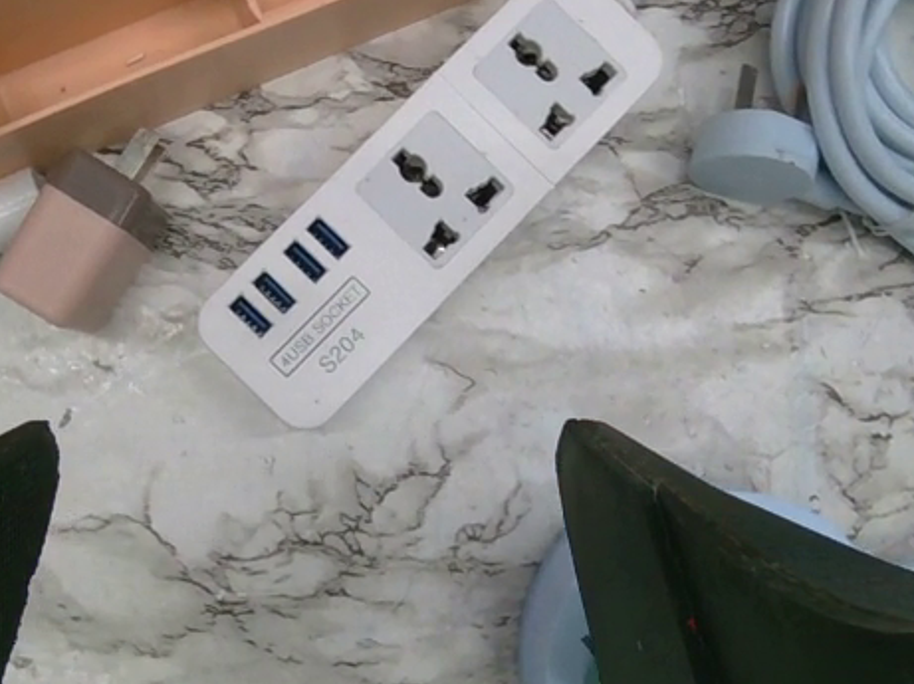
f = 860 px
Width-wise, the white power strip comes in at 4.7 cm.
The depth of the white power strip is 24.4 cm.
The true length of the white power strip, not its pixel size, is 15.7 cm.
